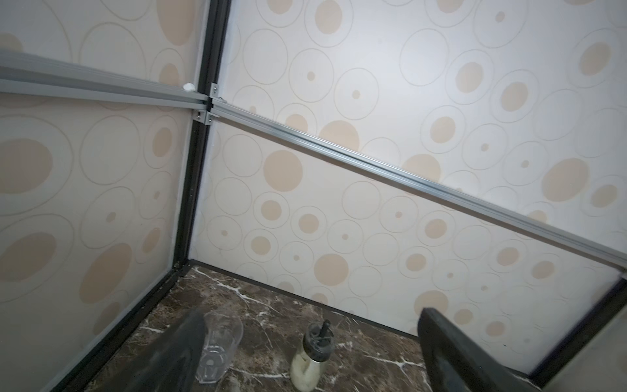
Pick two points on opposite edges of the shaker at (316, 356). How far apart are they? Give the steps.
Actual size ~ 5.6 cm
Edge pixels: (299, 348), (327, 361)
Size in pixels = sqrt((327 - 299)**2 + (361 - 348)**2) = 31 px
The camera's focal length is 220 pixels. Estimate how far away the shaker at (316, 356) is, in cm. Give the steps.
Depth = focal length * actual size / size in pixels = 220 * 5.6 / 31 = 39.7 cm
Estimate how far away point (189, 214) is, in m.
0.596
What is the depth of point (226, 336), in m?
0.461
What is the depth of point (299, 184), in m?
0.589
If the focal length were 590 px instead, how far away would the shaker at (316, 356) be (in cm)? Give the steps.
Depth = focal length * actual size / size in pixels = 590 * 5.6 / 31 = 106.6 cm
